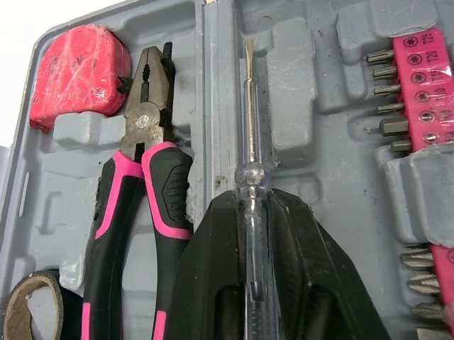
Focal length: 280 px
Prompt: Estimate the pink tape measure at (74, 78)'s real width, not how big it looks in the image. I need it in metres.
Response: 0.059 m.

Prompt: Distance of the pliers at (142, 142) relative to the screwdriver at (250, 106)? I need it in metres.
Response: 0.054 m.

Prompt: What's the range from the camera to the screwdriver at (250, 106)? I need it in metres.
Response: 0.115 m.

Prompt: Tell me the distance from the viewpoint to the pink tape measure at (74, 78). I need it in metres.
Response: 0.156 m.

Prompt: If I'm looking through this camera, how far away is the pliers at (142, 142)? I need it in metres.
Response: 0.133 m.

